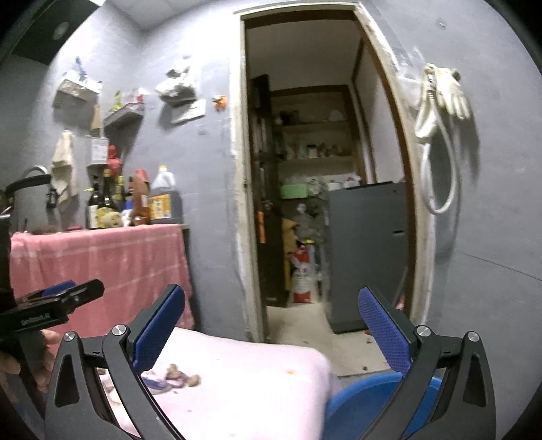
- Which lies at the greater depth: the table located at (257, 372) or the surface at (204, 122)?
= surface at (204, 122)
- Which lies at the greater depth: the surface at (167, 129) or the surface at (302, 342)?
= surface at (302, 342)
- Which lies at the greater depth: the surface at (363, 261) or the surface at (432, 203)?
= surface at (363, 261)
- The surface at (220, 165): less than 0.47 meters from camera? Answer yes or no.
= no
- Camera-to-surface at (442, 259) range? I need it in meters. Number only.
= 0.599
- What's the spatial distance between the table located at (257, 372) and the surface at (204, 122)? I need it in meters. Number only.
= 0.871
